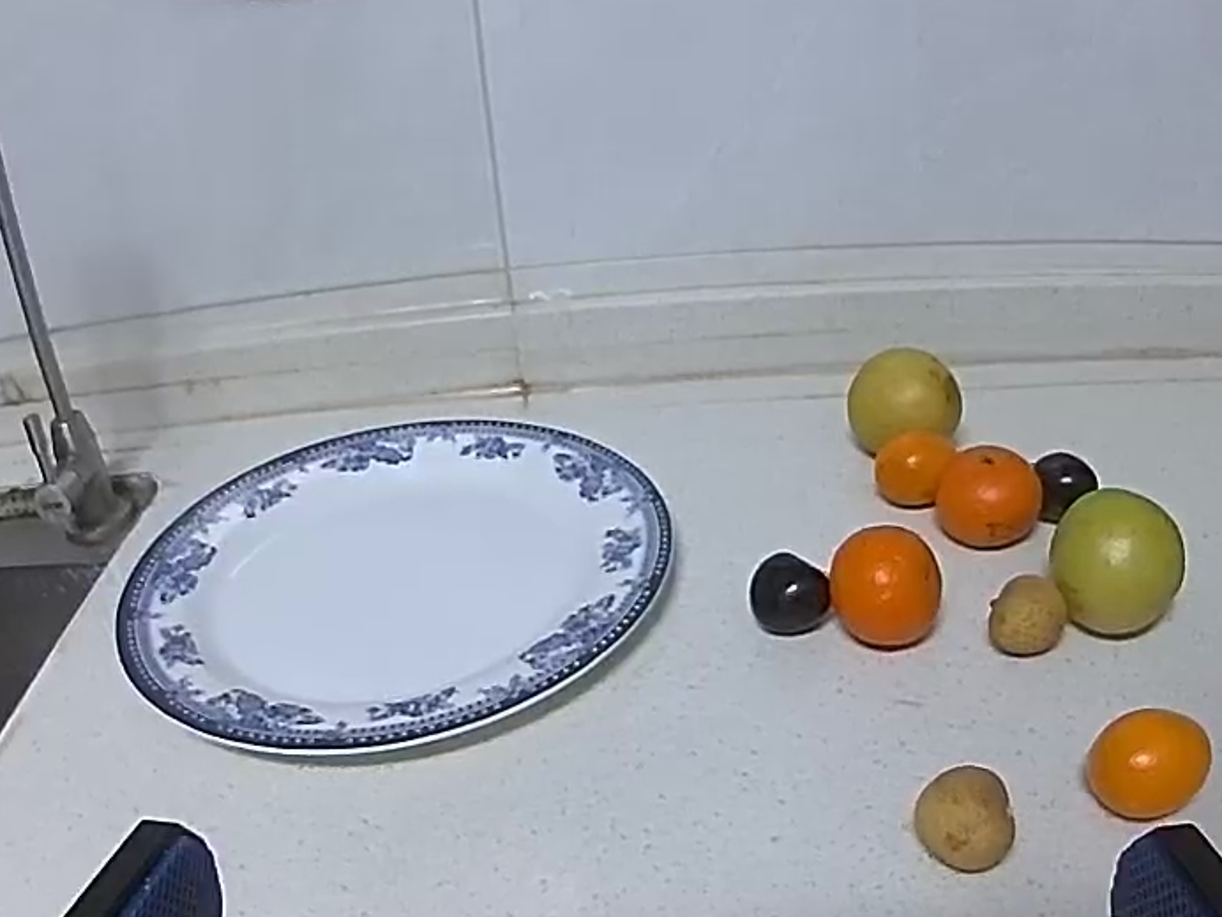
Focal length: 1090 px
Check whether the orange at (889, 578) measures more than 0.02 meters from side to side. Return a boolean. -> True
Range to the blue-and-white patterned plate at (389, 587) (m)? -> 0.406
